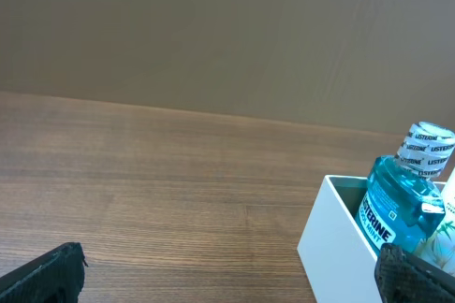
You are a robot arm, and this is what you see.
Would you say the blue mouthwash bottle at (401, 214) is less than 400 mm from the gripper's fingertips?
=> Yes
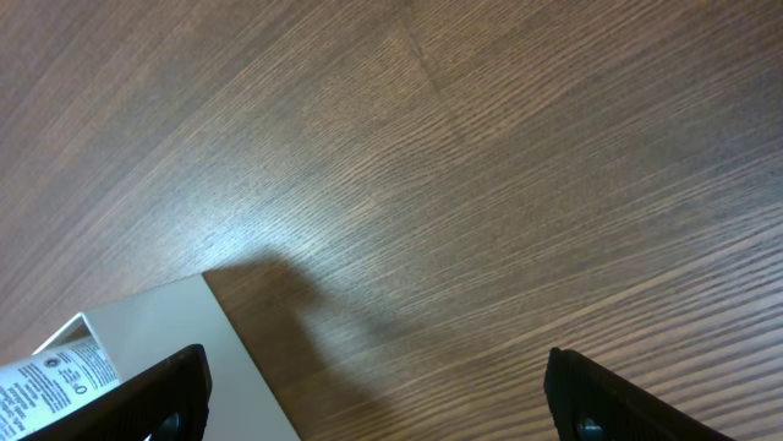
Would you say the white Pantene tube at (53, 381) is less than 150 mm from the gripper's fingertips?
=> No
